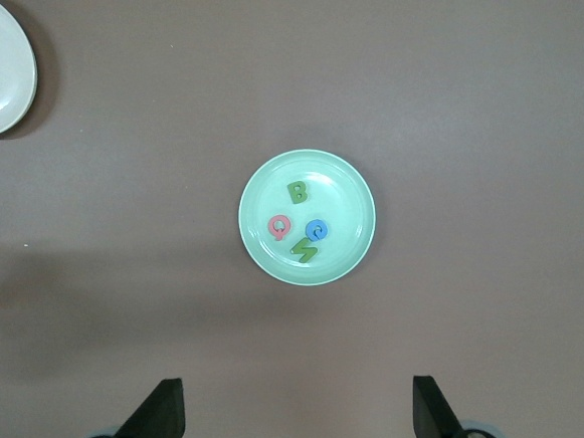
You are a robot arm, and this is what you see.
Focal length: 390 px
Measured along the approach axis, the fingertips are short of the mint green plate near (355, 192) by 42.1 centimeters.
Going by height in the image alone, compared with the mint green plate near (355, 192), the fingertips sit lower.
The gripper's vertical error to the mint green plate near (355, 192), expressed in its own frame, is 8.6 centimeters up.
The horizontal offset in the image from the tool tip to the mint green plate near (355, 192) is 6.1 centimeters to the right.
